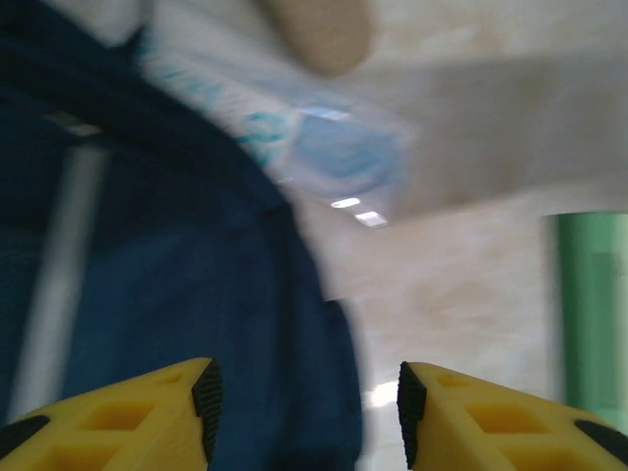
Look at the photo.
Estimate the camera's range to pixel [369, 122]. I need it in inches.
10.8
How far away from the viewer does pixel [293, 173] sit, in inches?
10.1
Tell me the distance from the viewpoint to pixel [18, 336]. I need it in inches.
8.0
